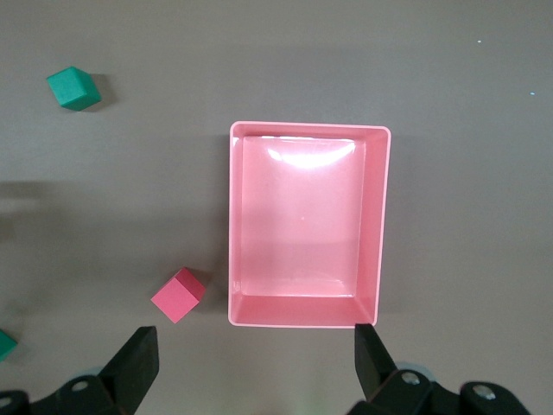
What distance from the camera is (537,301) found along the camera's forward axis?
0.643 metres

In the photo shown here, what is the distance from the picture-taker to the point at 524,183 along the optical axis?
0.609 m

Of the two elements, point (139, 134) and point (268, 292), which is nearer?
point (139, 134)

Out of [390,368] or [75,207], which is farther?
[75,207]

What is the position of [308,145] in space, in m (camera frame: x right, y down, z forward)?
(0.053, -0.112, 0.592)

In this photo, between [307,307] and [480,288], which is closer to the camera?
[307,307]

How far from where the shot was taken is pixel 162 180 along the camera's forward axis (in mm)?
603

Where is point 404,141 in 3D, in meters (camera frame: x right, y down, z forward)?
(0.226, -0.121, 0.596)

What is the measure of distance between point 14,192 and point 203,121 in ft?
1.217

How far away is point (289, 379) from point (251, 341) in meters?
0.111

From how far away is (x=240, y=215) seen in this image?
602 mm

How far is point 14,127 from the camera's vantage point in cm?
58.6

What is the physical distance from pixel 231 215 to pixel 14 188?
1.377 feet

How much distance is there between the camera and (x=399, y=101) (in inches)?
23.07

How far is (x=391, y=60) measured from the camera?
576mm

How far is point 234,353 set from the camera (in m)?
0.654

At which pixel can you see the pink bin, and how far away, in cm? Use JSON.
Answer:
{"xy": [232, 225], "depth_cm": 51.9}

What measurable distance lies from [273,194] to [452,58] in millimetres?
392
